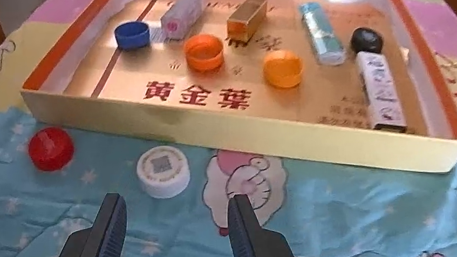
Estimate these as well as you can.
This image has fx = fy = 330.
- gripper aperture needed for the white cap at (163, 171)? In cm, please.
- It's about 2.9 centimetres across.
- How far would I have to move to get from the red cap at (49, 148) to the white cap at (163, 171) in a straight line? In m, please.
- Best guess: 0.077 metres.
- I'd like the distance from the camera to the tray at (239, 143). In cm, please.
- 19.3 centimetres from the camera.
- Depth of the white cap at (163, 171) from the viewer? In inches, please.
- Its depth is about 7.2 inches.
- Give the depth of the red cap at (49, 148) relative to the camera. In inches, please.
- Depth: 7.9 inches.
